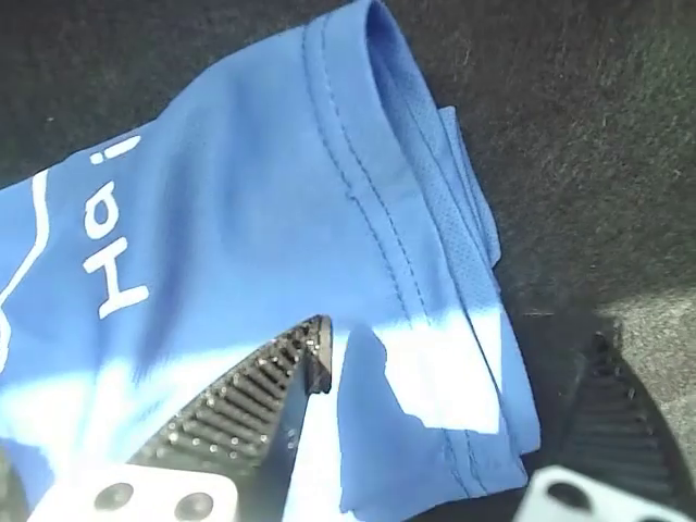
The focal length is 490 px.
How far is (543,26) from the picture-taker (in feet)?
0.492

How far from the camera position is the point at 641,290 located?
16.2 cm

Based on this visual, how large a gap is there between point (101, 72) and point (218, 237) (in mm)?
84

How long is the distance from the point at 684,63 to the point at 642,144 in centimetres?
2.6

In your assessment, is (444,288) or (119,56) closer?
(444,288)

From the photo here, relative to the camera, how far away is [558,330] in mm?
168

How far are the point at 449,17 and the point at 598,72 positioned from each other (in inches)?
1.89

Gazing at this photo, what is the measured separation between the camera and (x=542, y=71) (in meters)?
0.152

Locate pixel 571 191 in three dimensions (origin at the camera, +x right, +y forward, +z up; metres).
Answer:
(0.073, 0.158, 0.020)

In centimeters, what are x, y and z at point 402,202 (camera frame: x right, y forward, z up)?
(1.6, 13.1, 1.4)

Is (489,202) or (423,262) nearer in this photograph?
(423,262)

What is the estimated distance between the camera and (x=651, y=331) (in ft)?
0.538

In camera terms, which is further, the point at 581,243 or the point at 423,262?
the point at 581,243

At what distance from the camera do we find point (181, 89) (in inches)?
6.78

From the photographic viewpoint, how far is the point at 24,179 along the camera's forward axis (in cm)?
17.4

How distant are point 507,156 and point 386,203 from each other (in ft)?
0.173

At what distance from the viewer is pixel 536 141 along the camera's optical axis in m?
0.157

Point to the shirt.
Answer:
(272, 208)
